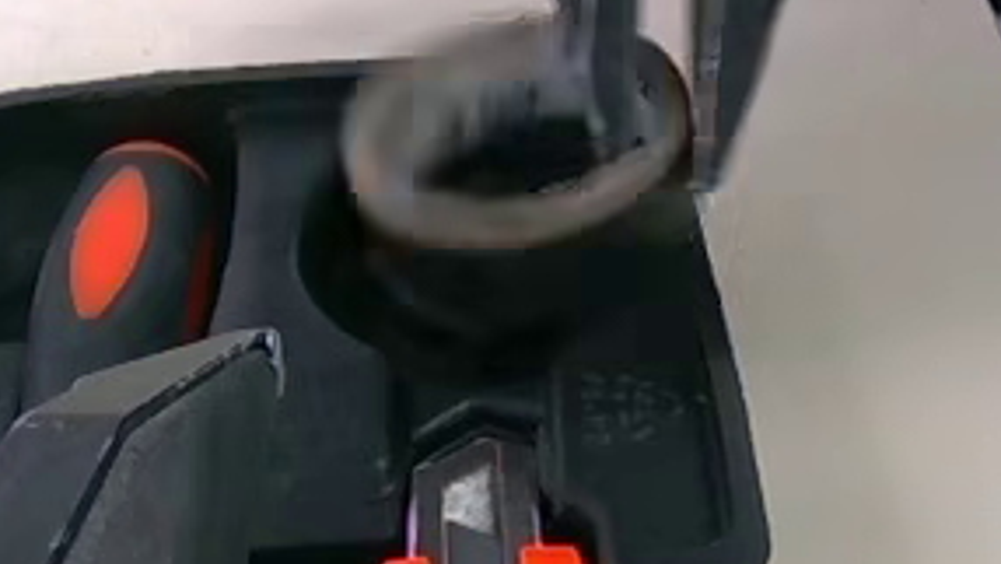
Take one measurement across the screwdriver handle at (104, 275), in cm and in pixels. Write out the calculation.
Actual size ≈ 2.6 cm
Opposite edges: (42, 265), (208, 292)
Apparent size = √((208 - 42)² + (292 - 265)²) = 168 px
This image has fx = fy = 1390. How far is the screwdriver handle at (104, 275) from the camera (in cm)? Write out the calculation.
Distance from the camera = focal length · actual size / apparent size = 1390 · 2.6 / 168 = 21.5 cm
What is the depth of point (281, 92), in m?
0.239
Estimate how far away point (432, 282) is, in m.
0.204
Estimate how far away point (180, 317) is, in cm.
21.4
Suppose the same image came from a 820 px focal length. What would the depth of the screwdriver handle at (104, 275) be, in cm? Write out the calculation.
Distance from the camera = focal length · actual size / apparent size = 820 · 2.6 / 168 = 12.7 cm
